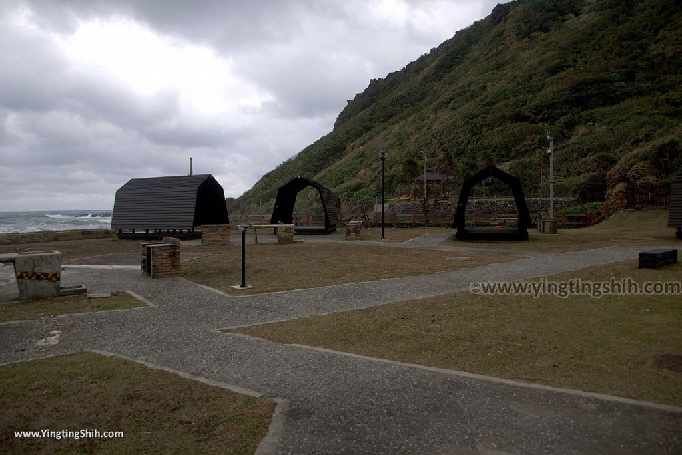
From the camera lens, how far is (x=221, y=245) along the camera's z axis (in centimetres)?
1881

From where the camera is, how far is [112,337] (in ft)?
17.7

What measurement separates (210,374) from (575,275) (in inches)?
320

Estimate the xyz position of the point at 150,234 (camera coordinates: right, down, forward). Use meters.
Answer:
(-11.02, 0.41, 23.88)

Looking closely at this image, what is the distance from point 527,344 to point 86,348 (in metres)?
5.26

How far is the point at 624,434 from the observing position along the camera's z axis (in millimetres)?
2871

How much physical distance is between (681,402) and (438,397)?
190 cm

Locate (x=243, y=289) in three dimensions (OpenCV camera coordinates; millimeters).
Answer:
(-2025, 1278, 8547)

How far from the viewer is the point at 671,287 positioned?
726 centimetres

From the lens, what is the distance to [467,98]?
6694 centimetres

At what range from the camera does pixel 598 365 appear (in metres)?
4.09

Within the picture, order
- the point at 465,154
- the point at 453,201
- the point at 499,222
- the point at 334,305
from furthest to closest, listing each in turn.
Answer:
the point at 465,154 > the point at 453,201 > the point at 499,222 > the point at 334,305

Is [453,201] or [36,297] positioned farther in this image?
[453,201]

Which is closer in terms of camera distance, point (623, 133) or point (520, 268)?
point (520, 268)

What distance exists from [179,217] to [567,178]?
32.1m

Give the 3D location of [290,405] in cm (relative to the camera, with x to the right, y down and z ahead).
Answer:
(-43, 149, 345)

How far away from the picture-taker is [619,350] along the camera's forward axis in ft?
14.7

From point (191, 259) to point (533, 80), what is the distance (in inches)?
2340

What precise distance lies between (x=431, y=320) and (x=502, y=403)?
97.8 inches

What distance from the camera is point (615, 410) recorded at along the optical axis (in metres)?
3.20

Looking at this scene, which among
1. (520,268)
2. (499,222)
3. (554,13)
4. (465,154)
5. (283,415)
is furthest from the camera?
(554,13)

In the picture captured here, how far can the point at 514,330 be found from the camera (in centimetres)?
529
